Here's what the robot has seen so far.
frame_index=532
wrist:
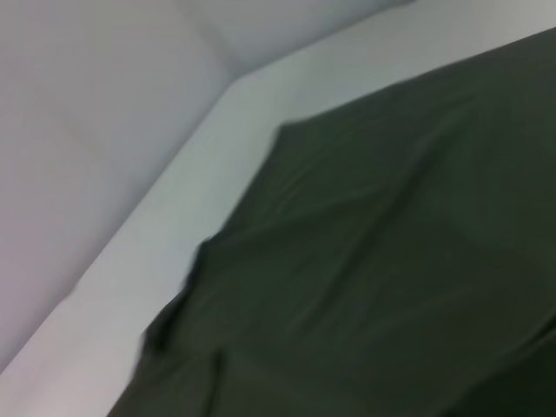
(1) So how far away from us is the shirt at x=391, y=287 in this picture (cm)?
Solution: 41.0
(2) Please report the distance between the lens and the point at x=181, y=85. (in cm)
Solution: 105.0
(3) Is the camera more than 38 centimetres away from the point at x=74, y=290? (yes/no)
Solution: Yes
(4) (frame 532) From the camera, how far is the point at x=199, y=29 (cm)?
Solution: 109.3
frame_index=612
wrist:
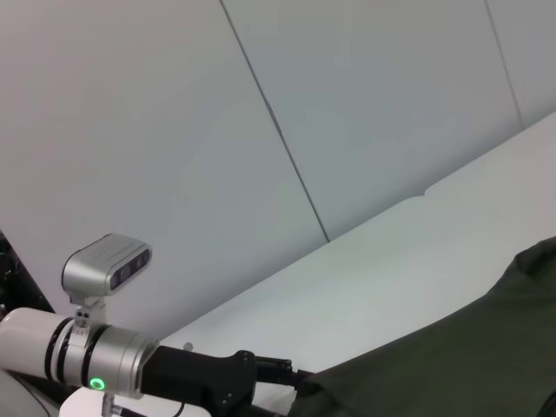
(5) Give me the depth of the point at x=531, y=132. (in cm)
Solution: 84.7
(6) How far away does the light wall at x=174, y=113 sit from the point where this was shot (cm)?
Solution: 71.8
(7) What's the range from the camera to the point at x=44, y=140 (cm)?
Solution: 67.7
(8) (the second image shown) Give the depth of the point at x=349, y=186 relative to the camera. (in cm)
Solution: 82.4
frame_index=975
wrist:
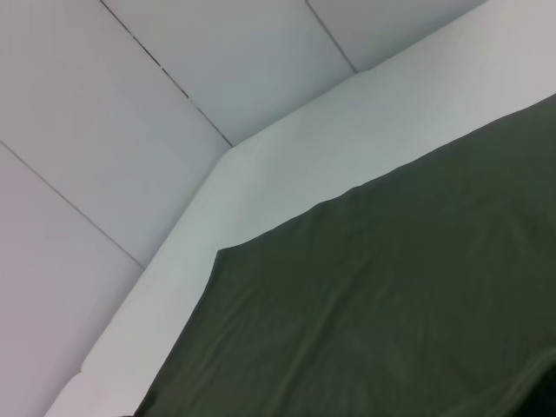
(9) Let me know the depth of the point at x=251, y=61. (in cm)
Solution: 105.0
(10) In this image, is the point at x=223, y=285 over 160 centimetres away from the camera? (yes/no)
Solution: No
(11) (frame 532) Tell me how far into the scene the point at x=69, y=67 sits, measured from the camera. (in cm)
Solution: 87.9
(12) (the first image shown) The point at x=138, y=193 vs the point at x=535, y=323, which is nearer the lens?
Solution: point at x=535, y=323
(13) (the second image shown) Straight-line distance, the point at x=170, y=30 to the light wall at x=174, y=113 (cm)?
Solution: 10.6
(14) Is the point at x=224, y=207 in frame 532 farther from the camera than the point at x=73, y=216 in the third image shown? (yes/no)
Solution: No
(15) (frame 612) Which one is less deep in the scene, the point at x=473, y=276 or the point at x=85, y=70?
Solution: point at x=473, y=276
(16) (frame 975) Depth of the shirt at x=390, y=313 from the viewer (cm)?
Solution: 43.9
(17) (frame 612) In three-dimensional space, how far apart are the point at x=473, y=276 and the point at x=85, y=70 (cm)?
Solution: 52.5
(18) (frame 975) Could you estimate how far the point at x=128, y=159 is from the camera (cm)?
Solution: 105.0
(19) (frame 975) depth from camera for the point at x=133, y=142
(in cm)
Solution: 106.7
